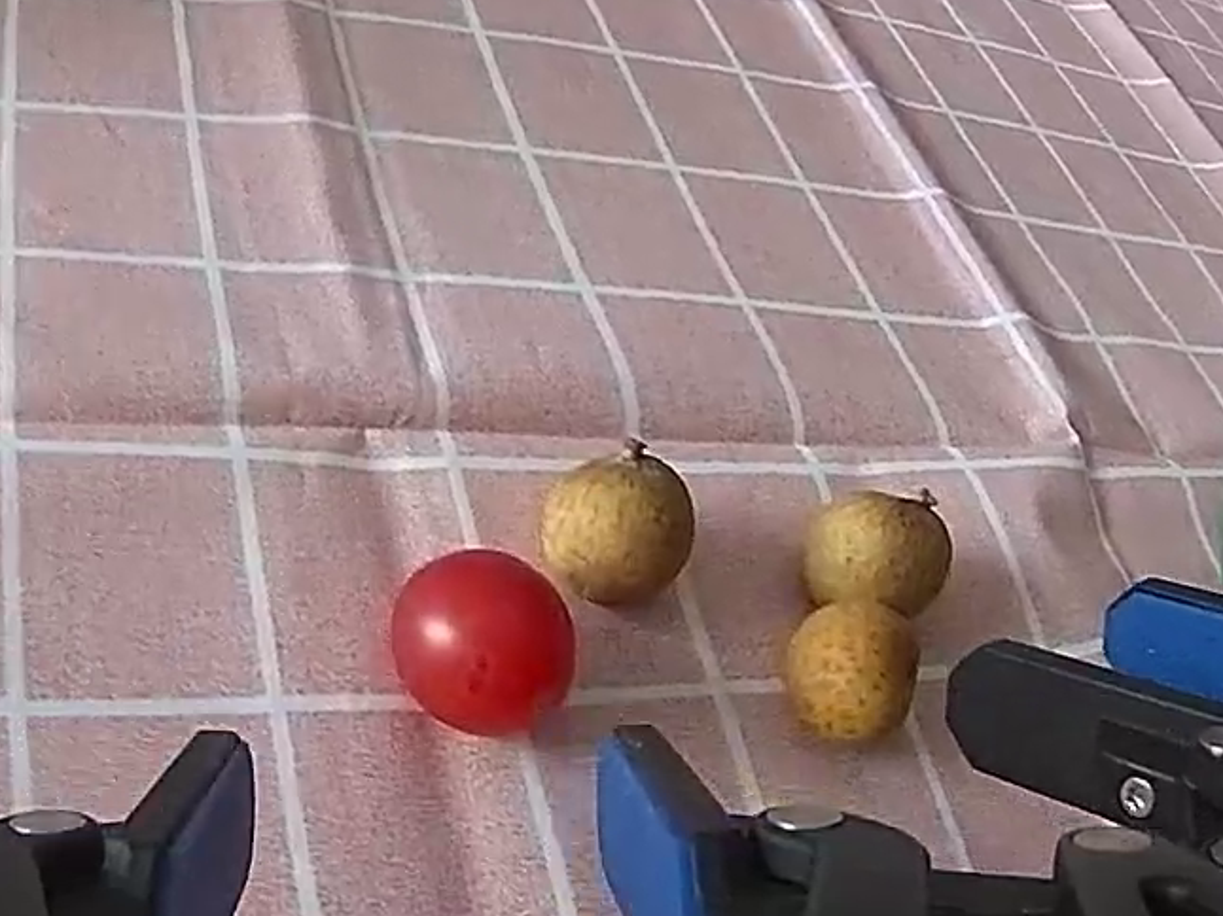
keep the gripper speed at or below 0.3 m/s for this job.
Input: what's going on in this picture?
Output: a shiny red tomato-like item and three round yellowish-brown fruits sit on a pink checked cloth, with black and blue gripper fingers along the bottom edge.
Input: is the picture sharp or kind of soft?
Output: a bit soft and grainy
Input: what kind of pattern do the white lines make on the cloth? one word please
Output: grid
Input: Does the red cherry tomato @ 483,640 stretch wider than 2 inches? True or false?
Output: false
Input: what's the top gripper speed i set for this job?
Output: 0.3 m/s
